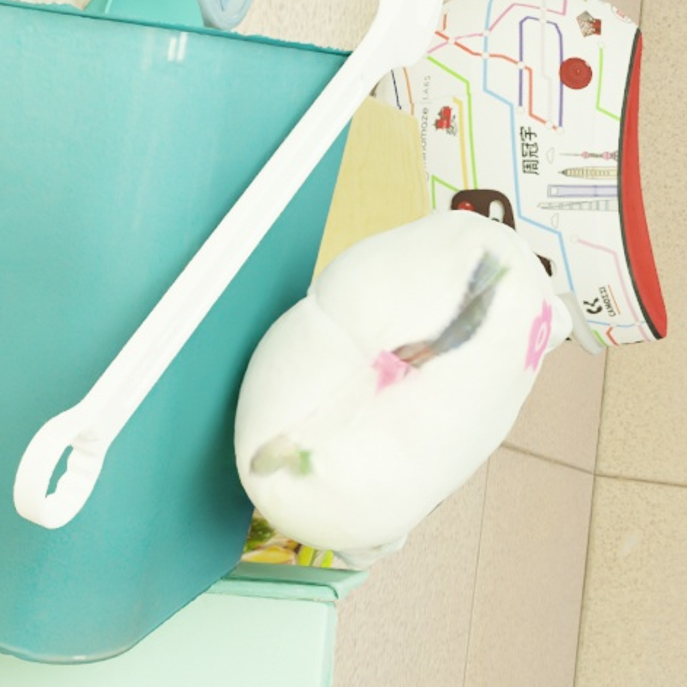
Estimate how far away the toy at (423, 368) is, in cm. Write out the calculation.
Endpoints: (255, 515), (527, 243)
Physical size ~ 14.6 cm
Size in pixels = sqrt((527 - 255)**2 + (515 - 243)**2) = 385 px
Focal length ~ 1340 px
Distance = focal length * physical size / size in pixels = 1340 * 14.6 / 385 = 50.8 cm
